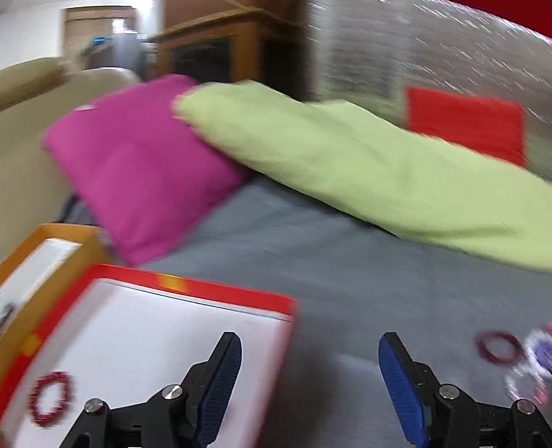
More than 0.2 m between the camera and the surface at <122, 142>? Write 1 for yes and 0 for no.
1
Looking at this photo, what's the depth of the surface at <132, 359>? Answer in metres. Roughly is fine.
The surface at <132, 359> appears at a camera distance of 0.20 m.
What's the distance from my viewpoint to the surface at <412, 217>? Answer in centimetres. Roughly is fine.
In this image, the depth of the surface at <412, 217> is roughly 34 cm.
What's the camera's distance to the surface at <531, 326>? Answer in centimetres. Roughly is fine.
The z-distance from the camera to the surface at <531, 326> is 20 cm.
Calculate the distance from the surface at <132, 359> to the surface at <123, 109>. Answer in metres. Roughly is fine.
The Euclidean distance from the surface at <132, 359> to the surface at <123, 109> measures 0.42 m.
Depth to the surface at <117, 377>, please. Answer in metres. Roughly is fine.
From the lens, the surface at <117, 377> is about 0.19 m away.
